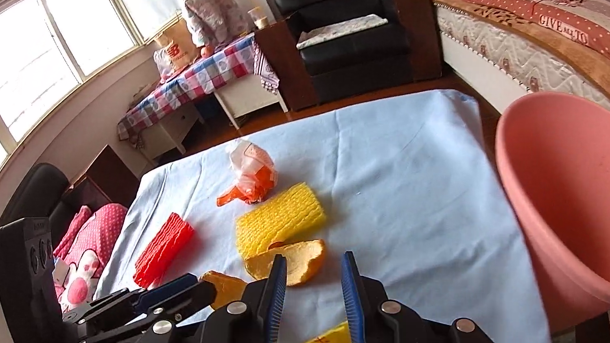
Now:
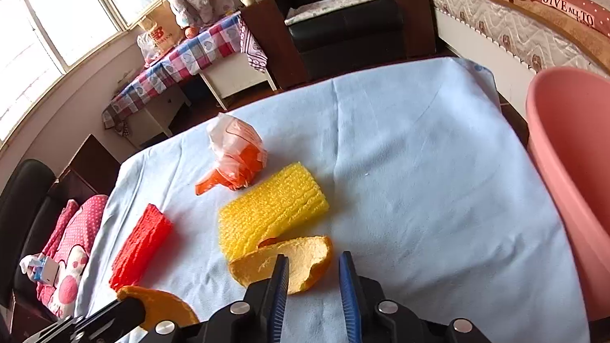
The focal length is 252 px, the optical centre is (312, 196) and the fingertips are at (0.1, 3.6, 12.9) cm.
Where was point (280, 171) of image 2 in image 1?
[288, 189]
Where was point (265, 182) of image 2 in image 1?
[276, 198]
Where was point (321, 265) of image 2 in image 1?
[317, 260]
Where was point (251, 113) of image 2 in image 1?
[264, 138]
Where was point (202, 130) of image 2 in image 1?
[220, 151]
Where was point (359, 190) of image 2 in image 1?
[352, 205]
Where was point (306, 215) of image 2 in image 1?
[308, 224]
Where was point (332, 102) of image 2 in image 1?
[334, 131]
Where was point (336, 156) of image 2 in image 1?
[334, 178]
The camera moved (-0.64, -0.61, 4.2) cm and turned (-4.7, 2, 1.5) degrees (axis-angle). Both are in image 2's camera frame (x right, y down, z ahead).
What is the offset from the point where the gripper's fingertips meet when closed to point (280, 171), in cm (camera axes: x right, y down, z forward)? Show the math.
In image 1: (288, 189)
Lens distortion: small
Corrected for the turn = (288, 189) rotated by (4.7, -2, -1.5) degrees = (278, 169)
Shift in x = 278 - 280 = -2 px, too small to triangulate
Depth by eye ≈ 18.8 cm
Right of the camera = (x - centre x) * depth / focal length = (280 - 312) * 18.8 / 252 = -2.4 cm
Down from the camera = (y - centre y) * depth / focal length = (171 - 196) * 18.8 / 252 = -1.9 cm
Offset = (right, down, depth) - fingertips = (-2.4, -1.9, 18.8) - (0.1, 3.6, 12.9) = (-2.5, -5.5, 5.9) cm
Between the fingers? no
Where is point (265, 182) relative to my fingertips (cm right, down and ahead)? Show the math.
In image 1: (276, 198)
Lens distortion: small
Corrected for the turn = (276, 198) rotated by (4.7, -2, -1.5) degrees = (267, 178)
Shift in y = 178 - 182 = -4 px, too small to triangulate
Depth by eye ≈ 18.9 cm
Right of the camera = (x - centre x) * depth / focal length = (265 - 312) * 18.9 / 252 = -3.5 cm
Down from the camera = (y - centre y) * depth / focal length = (182 - 196) * 18.9 / 252 = -1.0 cm
Offset = (right, down, depth) - fingertips = (-3.5, -1.0, 18.9) - (0.1, 3.6, 12.9) = (-3.6, -4.6, 6.0) cm
Between the fingers? no
